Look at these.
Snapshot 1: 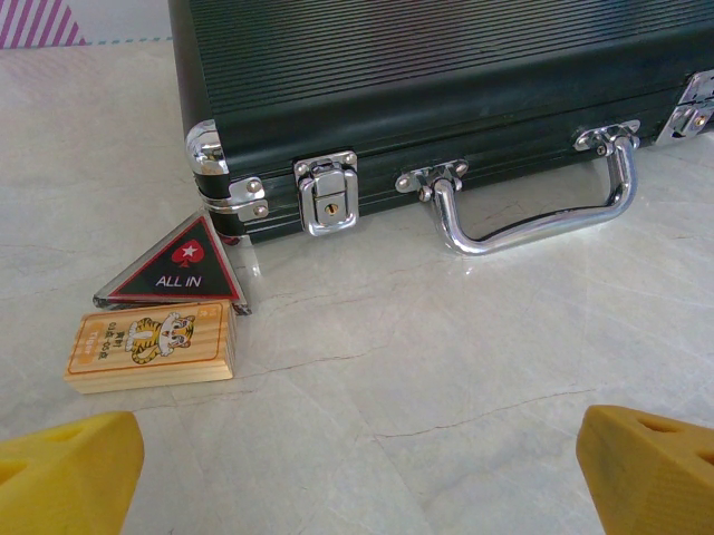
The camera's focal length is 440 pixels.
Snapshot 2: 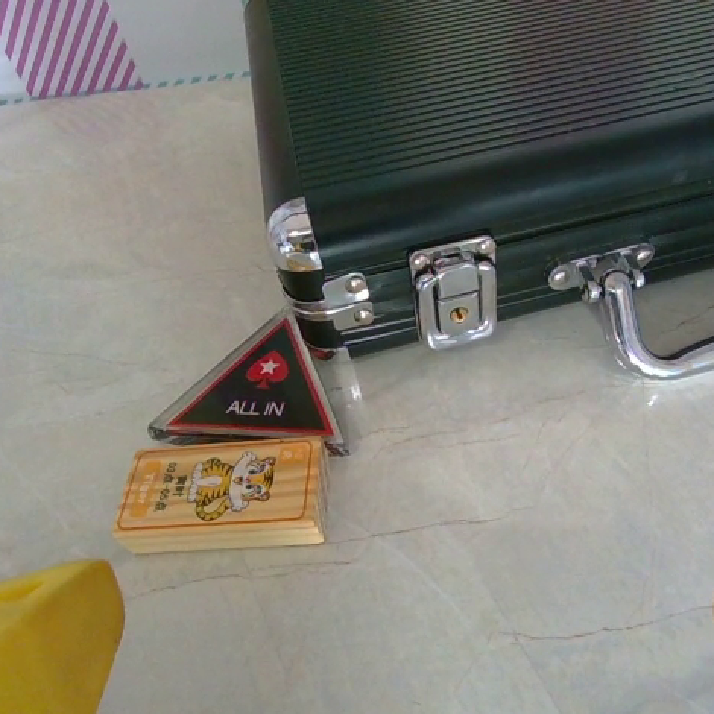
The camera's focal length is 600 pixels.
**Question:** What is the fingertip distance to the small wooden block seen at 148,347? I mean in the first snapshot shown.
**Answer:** Looks like 10.8 centimetres.

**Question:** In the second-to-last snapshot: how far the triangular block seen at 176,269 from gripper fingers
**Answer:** It measures 13.8 centimetres.

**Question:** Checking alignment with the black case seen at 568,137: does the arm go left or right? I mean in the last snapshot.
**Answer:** I'd say right.

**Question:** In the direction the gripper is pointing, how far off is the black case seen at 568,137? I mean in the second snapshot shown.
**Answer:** Around 12.3 centimetres to go.

